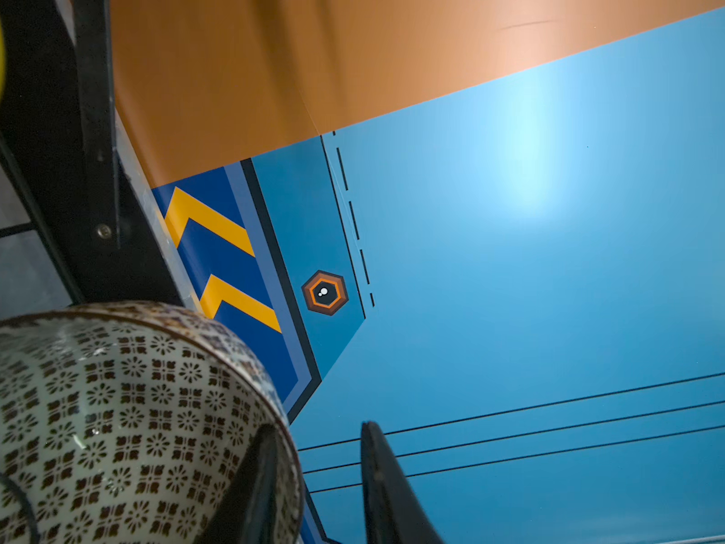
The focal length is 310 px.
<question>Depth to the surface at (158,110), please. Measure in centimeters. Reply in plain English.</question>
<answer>Seen from the camera, the surface at (158,110) lies at a depth of 23.3 cm.</answer>
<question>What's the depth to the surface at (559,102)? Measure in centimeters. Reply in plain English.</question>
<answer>The surface at (559,102) lies at roughly 26.2 cm from the camera.</answer>
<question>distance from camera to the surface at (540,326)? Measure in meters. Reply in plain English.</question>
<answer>The camera sees the surface at (540,326) at a depth of 0.336 m.</answer>
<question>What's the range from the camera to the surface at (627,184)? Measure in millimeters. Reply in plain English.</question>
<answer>The surface at (627,184) lies at roughly 290 mm from the camera.</answer>
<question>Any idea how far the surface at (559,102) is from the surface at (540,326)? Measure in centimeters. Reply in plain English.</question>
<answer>Going straight from the surface at (559,102) to the surface at (540,326) covers 19.4 cm.</answer>
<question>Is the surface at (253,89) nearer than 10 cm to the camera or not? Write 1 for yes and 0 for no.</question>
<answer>0</answer>
